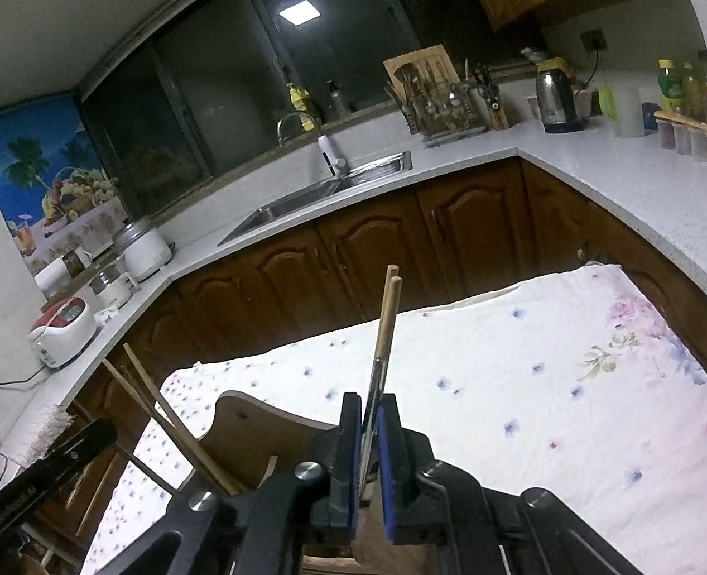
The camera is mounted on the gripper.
camera range to pixel (450, 255): 116 centimeters
point-to-point distance pixel (269, 33)–the holder located at (385, 551): 200 centimeters
viewer distance to pixel (401, 247): 117 centimeters
further back: pixel (243, 56) or the holder located at (385, 551): pixel (243, 56)
range offset pixel (460, 37) behind pixel (533, 339): 94 centimeters
farther target (pixel (269, 33), pixel (86, 450)): pixel (269, 33)
pixel (533, 339) distance from pixel (460, 37): 161 centimeters
distance pixel (243, 56) to pixel (401, 247): 139 centimeters
